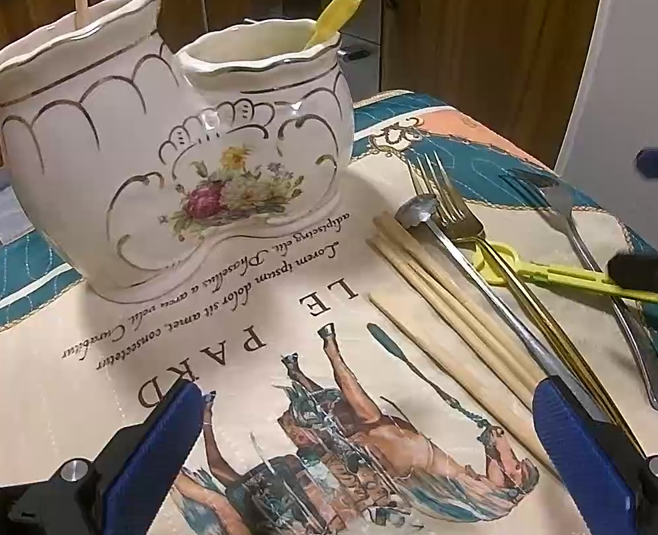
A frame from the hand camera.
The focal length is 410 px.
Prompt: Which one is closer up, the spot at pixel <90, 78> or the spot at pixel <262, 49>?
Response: spot at pixel <90, 78>

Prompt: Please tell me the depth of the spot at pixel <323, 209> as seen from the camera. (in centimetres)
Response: 22.2

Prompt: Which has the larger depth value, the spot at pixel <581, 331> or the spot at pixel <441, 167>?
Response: spot at pixel <441, 167>

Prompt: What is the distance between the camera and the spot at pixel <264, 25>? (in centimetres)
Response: 19.5

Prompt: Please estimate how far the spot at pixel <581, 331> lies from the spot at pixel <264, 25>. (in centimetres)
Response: 22.7

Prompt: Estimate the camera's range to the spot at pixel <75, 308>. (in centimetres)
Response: 18.8

